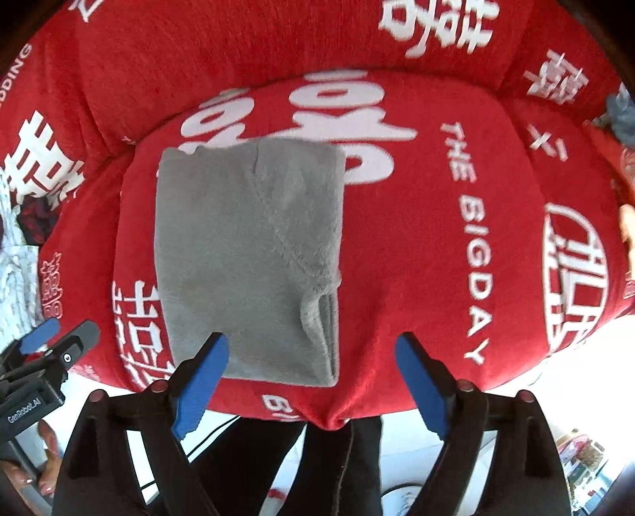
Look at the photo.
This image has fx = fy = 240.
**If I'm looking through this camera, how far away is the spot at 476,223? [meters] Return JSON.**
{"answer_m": 0.251}

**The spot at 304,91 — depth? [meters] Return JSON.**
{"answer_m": 0.307}

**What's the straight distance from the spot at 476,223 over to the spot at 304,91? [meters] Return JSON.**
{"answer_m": 0.313}

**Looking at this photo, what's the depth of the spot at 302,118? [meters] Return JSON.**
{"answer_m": 0.299}

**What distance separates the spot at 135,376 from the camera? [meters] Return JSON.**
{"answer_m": 0.341}

